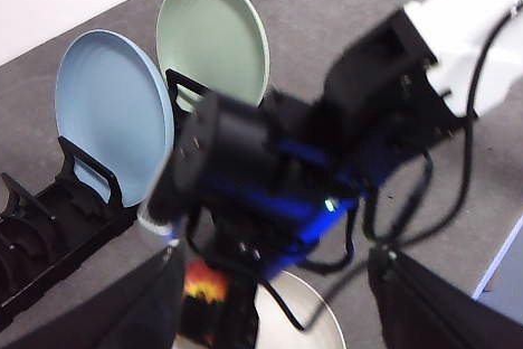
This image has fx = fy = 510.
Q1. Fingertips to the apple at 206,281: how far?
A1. My estimate: 22.9 centimeters.

